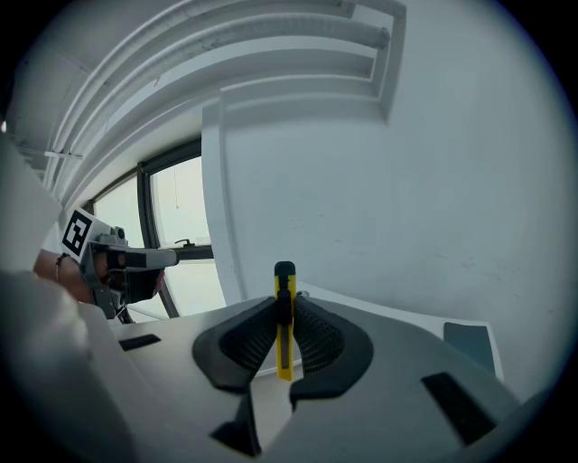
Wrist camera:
distance the spot at pixel 403,214 and the spot at pixel 370,145
Use centimetres. A rough figure will do.
Answer: 41
distance the spot at pixel 307,130 and the spot at pixel 398,297
Use centimetres. A rough figure will do.
Answer: 112
distance the spot at pixel 283,118 and the spot at pixel 378,306
Use centimetres. A rough figure will do.
Answer: 94
What's the camera depth reading for the spot at pixel 370,145 (centimetres)? A rough figure will do.
Answer: 60
Depth of the spot at pixel 378,306 from the viewer (centimetres)? A rough figure will do.
Answer: 40
Please tell me the depth of the spot at pixel 403,214 as seen from the camera. Use centimetres. A rough figure will do.
Answer: 61
What depth does the camera see the spot at pixel 398,297 at (centimetres)? A rough figure will do.
Answer: 67
Say the depth of the spot at pixel 283,118. Use centimetres. A rough figure will do.
Answer: 60
